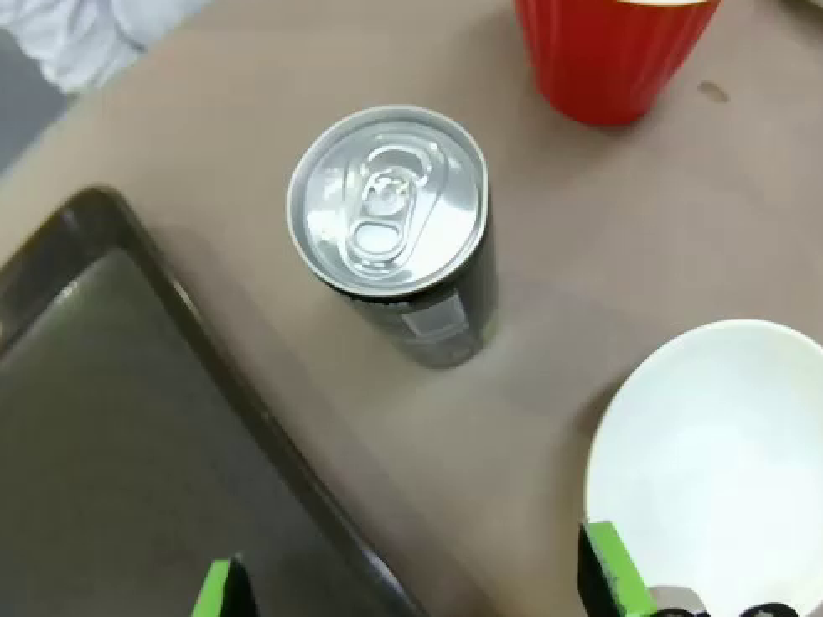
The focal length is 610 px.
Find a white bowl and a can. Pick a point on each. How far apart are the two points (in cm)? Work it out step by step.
White bowl: pixel (733, 466), depth ~ 20.1 cm
Can: pixel (386, 212), depth ~ 14.4 cm
Difference across the image ~ 15.5 cm
Depth difference = 20.1 - 14.4 = 5.7 cm
Total distance = sqrt(difference across the image**2 + depth difference**2) = sqrt(15.5**2 + 5.7**2) = 16.5 cm
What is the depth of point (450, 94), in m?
0.276
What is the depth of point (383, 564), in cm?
20.7
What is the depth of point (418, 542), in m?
0.233
